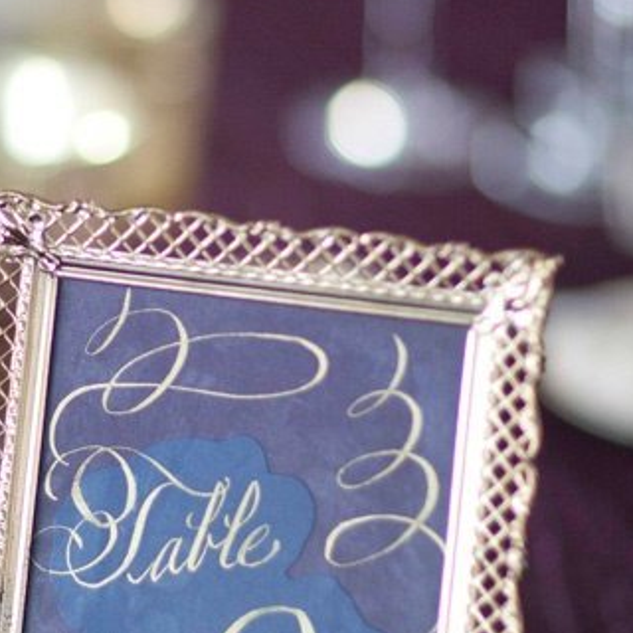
> I wonder if the stemware base at (384, 133) is further away from the camera than the glass pane over card at (232, 600).
Yes.
> depth from camera for pixel (125, 14)
Reply in plain English.
1.28 m or so.
> I'd like the distance from the camera to pixel (450, 50). Reply in plain English.
Looks like 1.42 m.
> What's the distance to pixel (163, 147) from the camera position? Reply in plain English.
1.20 m from the camera.
